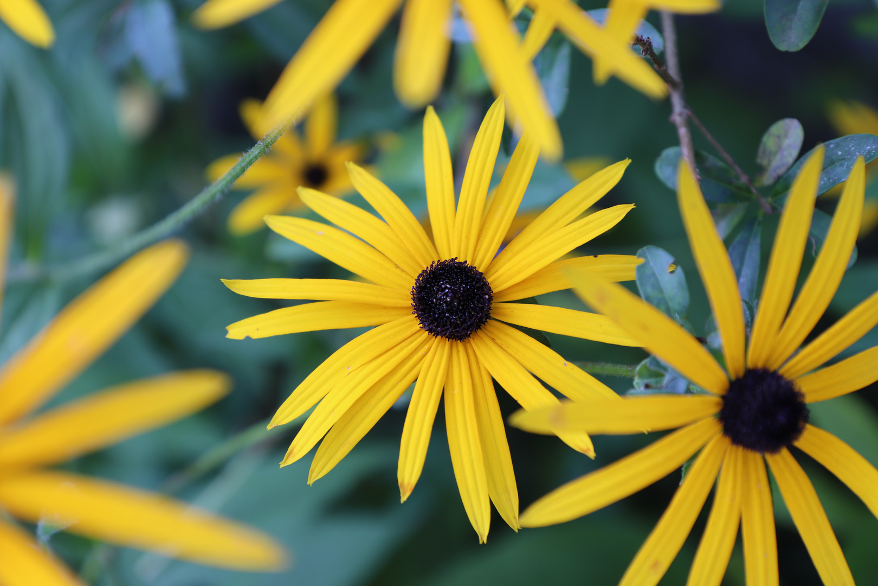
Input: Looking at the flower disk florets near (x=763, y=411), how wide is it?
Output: 1.4 cm.
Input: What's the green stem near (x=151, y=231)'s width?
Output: 0.3 cm.
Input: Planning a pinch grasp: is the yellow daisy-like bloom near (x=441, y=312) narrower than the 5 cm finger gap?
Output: No.
